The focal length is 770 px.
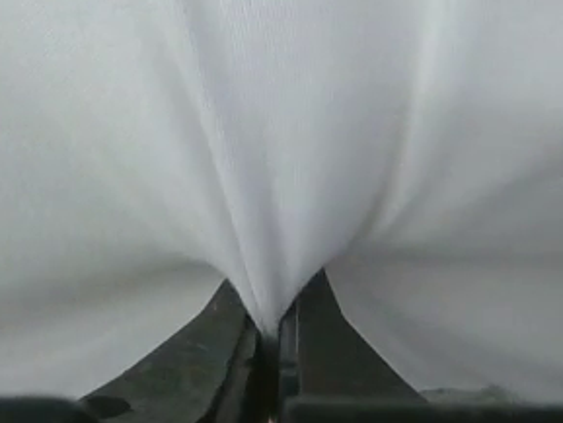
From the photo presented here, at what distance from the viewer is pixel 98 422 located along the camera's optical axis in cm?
4.0

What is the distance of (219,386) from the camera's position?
84 mm

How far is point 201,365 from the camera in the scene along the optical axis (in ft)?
0.298

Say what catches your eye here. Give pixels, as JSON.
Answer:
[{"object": "white pillow", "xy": [295, 0]}]

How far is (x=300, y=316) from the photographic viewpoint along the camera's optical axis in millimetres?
107

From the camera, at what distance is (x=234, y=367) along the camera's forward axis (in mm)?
90

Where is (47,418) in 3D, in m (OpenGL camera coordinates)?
(-0.011, -0.009, -0.035)

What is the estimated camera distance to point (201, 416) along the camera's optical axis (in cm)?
7.3

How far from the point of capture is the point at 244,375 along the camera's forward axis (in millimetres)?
89

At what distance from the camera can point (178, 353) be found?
0.313 ft
